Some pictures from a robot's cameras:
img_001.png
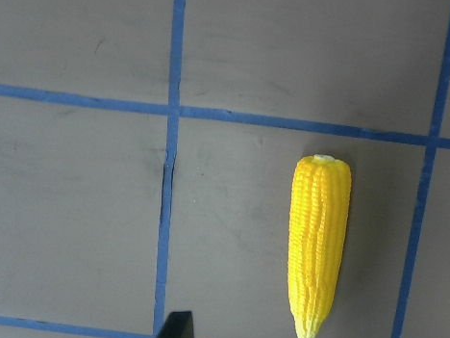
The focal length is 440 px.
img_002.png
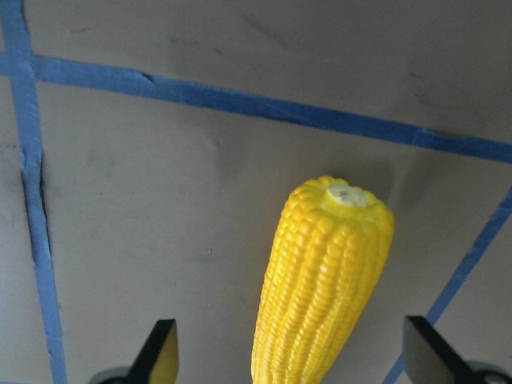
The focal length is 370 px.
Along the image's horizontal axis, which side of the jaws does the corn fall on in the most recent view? right
